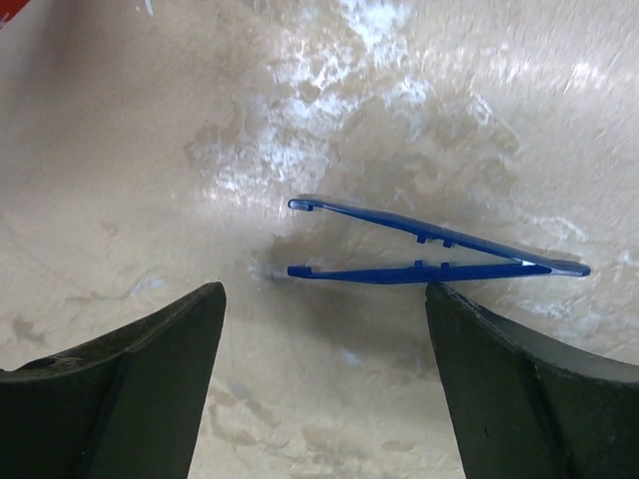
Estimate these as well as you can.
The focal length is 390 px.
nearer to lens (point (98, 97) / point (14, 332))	point (98, 97)
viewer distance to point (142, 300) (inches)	7
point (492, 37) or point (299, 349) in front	point (492, 37)
